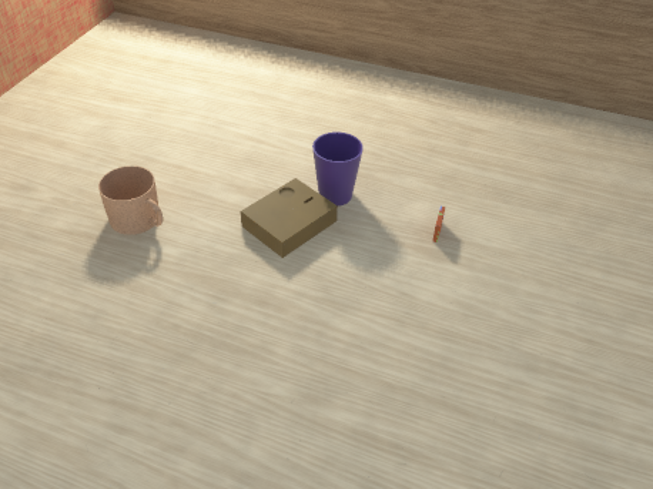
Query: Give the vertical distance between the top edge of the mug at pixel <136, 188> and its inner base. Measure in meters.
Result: Approx. 0.08 meters
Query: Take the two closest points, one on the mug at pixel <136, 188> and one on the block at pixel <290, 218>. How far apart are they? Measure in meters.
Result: Approx. 0.13 meters
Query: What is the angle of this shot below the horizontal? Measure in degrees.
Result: Approx. 45°
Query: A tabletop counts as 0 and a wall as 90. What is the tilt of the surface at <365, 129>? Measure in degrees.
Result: Approx. 0°
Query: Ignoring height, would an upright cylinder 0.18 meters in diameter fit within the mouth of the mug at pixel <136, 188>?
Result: No
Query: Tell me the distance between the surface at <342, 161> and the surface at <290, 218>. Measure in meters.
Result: Approx. 0.13 meters
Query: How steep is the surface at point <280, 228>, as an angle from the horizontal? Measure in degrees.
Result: Approx. 1°
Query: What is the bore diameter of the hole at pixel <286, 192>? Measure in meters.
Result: Approx. 0.03 meters
